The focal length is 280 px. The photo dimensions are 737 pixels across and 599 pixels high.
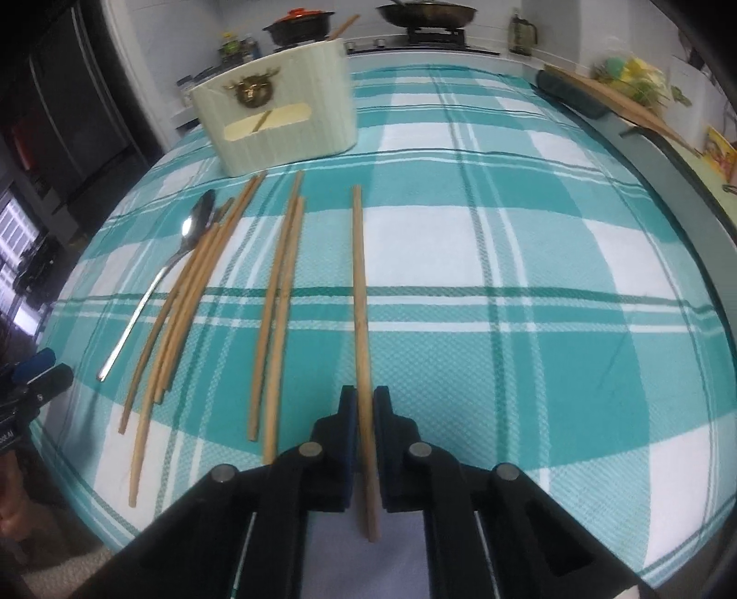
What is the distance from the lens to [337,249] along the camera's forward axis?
0.180 meters

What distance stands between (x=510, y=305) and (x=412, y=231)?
0.080m

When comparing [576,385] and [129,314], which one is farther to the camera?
[129,314]

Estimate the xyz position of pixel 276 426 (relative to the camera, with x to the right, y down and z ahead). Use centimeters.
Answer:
(-4.1, 5.1, 12.4)

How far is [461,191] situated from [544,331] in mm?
126

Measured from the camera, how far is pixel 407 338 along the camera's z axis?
0.140m

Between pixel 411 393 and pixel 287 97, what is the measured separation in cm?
26.2

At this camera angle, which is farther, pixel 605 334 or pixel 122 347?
pixel 122 347

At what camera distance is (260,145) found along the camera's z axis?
23.8cm

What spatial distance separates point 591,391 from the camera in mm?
106

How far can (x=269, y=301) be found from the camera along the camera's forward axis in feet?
0.529

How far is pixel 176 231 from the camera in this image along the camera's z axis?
0.783ft

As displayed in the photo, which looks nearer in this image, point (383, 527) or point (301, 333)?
point (383, 527)

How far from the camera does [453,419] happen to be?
0.116 meters

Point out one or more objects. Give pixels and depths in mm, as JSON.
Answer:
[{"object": "checked table", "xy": [529, 276], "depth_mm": 147}, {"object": "cream holder", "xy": [281, 115], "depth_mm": 210}]

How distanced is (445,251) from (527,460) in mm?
125

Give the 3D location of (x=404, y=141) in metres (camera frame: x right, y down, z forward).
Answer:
(0.043, -0.185, 0.253)

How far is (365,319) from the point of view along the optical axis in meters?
0.148
